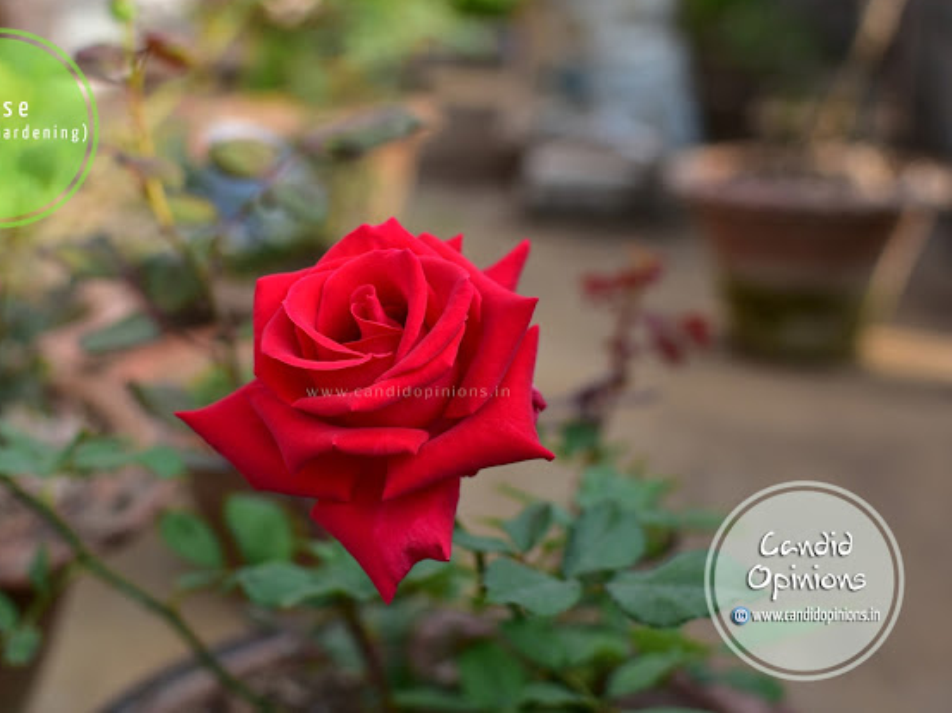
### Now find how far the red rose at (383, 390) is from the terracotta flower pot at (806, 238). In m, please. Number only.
1.308

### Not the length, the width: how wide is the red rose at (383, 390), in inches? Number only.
3.6

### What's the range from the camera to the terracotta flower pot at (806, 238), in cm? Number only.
165.5

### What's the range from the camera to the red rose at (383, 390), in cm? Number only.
42.2

